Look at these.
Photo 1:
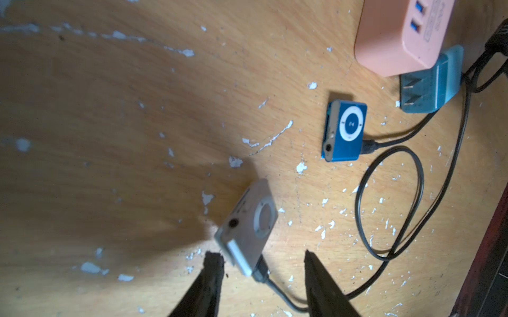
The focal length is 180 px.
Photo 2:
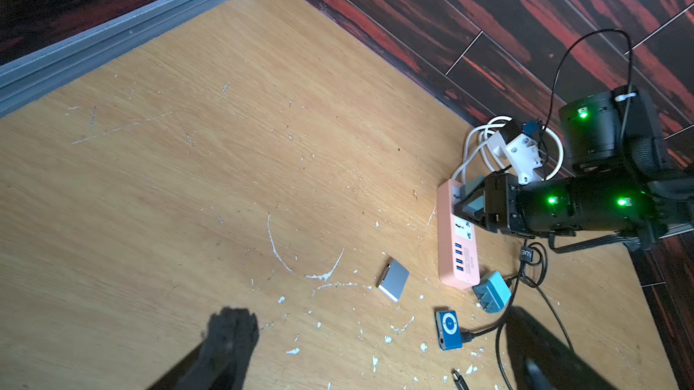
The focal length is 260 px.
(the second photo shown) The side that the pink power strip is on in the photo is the right.
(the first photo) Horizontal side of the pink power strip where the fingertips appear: left
